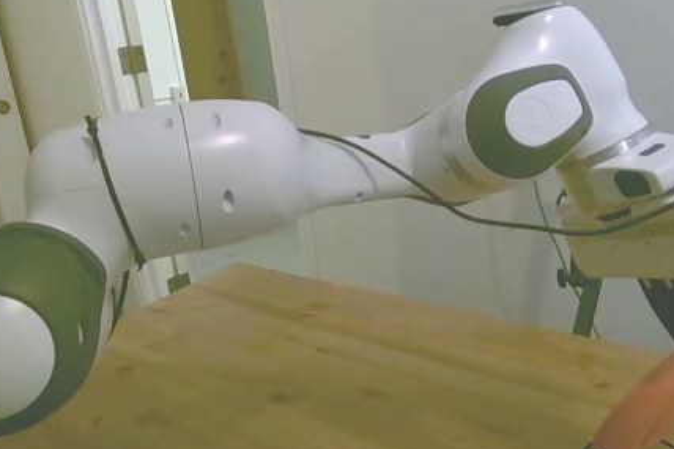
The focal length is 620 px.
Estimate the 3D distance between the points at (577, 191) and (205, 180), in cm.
32.6
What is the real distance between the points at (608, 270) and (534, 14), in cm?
25.4
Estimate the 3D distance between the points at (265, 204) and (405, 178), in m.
0.196
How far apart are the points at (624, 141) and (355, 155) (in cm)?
22.7
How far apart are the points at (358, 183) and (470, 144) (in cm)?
11.8
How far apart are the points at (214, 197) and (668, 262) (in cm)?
37.6
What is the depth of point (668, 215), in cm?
49.3
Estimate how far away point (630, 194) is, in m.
0.495
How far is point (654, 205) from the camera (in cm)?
48.5
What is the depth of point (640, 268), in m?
0.551
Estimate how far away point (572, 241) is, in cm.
63.0
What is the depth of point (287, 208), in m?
0.448
